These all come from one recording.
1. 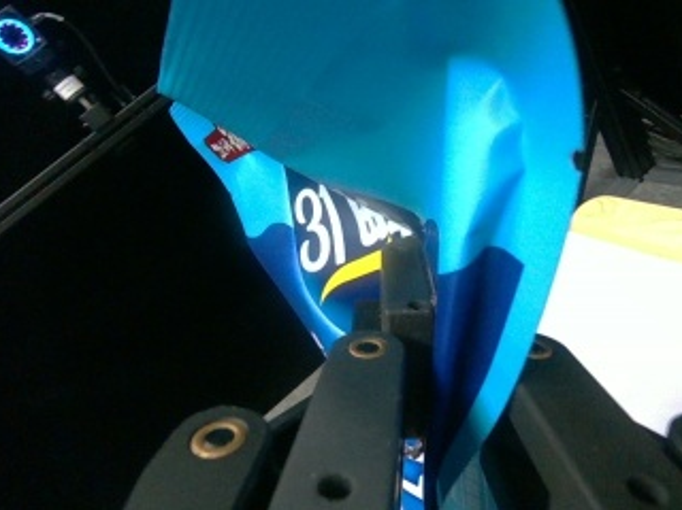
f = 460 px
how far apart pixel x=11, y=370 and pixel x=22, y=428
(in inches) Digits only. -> 5.2
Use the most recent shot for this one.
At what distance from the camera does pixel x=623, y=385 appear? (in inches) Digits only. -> 12.9
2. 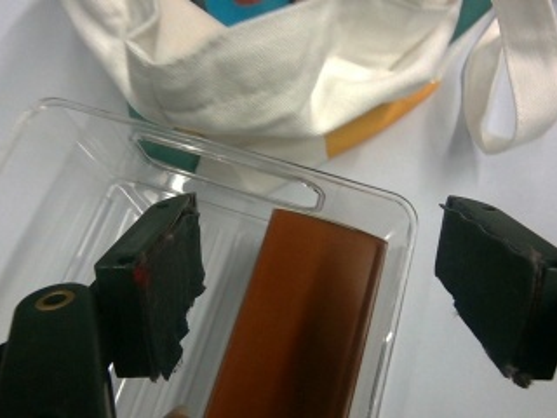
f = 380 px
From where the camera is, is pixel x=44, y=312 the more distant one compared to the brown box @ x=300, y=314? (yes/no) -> No
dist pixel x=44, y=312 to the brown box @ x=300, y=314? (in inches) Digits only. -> 3.6
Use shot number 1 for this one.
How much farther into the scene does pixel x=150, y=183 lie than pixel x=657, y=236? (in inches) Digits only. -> 21.7
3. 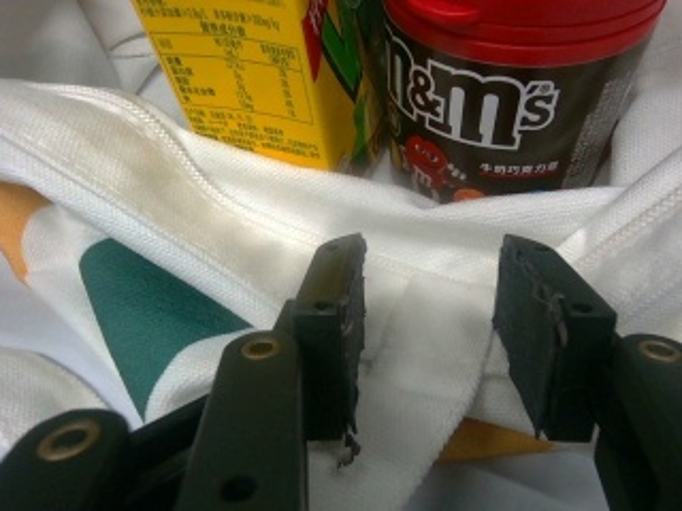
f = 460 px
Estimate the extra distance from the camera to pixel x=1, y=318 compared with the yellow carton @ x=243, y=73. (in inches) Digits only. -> 1.3
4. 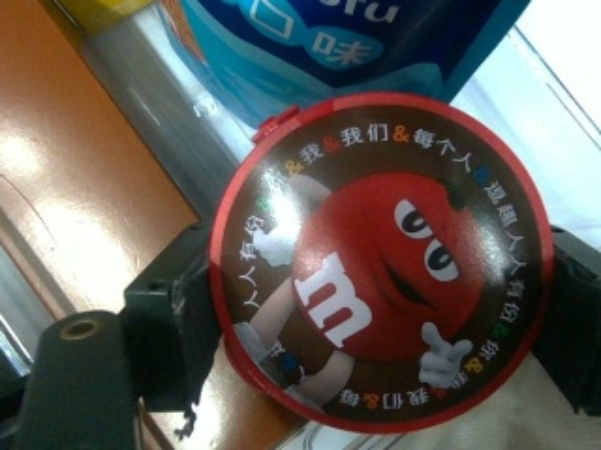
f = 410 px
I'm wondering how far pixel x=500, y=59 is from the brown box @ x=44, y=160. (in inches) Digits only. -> 7.8
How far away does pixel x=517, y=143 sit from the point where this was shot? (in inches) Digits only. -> 7.5
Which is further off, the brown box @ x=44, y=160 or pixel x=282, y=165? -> brown box @ x=44, y=160
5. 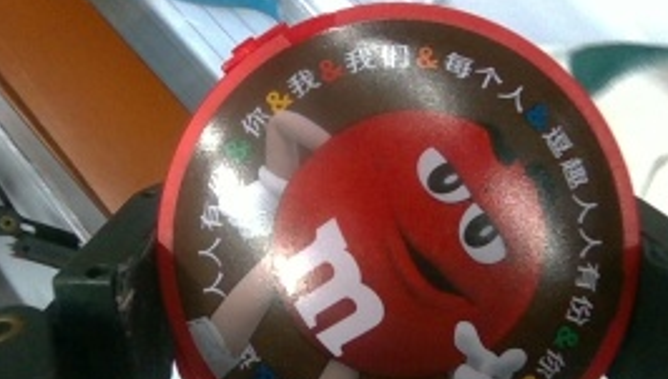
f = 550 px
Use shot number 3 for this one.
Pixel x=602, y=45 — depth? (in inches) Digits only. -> 3.5
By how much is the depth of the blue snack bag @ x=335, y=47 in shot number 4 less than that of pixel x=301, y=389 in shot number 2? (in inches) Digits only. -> 1.8
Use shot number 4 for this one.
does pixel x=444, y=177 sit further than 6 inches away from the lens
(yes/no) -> No
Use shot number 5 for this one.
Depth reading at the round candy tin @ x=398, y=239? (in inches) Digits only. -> 3.0
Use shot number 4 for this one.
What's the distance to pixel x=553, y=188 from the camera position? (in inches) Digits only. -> 7.4
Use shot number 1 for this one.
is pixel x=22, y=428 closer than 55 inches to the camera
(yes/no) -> Yes
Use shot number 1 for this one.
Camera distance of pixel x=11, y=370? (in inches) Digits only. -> 38.4
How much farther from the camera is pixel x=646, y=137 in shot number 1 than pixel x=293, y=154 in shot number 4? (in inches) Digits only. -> 46.8
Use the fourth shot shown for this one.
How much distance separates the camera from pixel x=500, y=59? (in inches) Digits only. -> 7.7
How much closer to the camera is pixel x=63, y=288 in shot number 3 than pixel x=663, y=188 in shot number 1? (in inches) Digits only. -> 44.0
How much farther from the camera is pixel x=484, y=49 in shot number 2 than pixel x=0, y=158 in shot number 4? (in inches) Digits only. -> 5.0
